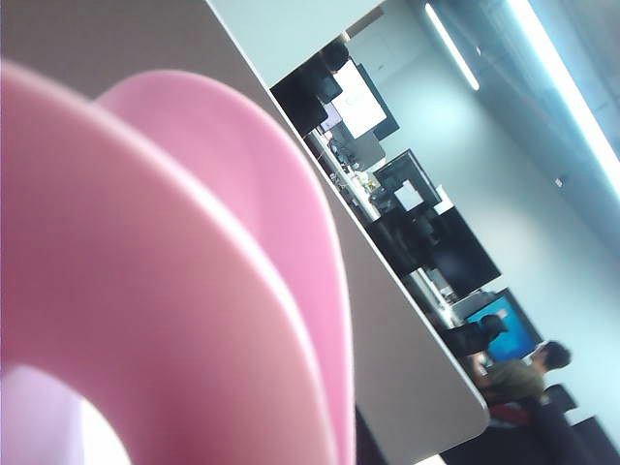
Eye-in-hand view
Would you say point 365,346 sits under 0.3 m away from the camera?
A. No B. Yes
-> A
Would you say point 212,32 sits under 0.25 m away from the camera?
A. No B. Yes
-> A
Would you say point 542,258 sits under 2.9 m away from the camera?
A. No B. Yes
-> A
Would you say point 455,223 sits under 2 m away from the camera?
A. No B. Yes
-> A
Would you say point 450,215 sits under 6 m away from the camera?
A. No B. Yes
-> B
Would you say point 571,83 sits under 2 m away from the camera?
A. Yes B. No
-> B
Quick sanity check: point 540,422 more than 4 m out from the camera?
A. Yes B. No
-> B
